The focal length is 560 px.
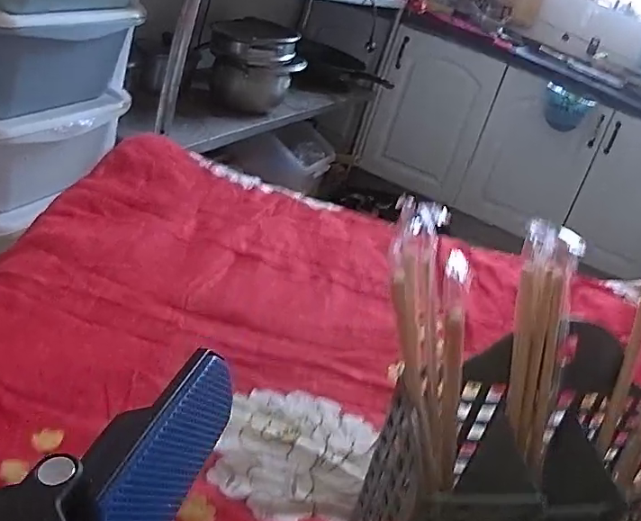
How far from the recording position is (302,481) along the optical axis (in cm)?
32.6

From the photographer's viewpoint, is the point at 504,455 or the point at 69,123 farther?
the point at 69,123

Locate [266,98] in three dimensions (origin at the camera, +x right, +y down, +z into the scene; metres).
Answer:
(-0.143, -0.397, 1.344)

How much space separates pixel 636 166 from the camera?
67.17 inches

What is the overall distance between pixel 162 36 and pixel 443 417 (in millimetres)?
1293

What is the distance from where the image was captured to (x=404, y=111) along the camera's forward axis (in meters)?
2.015

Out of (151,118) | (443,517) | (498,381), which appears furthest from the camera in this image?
(151,118)

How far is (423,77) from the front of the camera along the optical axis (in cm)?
193.1

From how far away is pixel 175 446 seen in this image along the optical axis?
9.3 centimetres

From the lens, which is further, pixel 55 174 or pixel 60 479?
pixel 55 174

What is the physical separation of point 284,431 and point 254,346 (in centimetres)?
8.5

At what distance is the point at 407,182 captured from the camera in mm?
2129

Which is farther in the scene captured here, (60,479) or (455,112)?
(455,112)

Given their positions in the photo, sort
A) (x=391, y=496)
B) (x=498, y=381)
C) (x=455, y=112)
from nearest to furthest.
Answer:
1. (x=391, y=496)
2. (x=498, y=381)
3. (x=455, y=112)

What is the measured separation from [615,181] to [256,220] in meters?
1.631

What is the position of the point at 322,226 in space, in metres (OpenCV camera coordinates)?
(0.002, -0.038, 0.622)

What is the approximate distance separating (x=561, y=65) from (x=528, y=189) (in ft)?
1.588

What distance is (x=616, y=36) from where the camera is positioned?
6.649 feet

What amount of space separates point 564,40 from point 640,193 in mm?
849

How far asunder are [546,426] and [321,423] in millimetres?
155

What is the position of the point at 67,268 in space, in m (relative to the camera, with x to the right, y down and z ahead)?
(-0.214, 0.011, 0.431)

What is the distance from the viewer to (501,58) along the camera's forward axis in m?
1.779

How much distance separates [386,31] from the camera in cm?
188.9
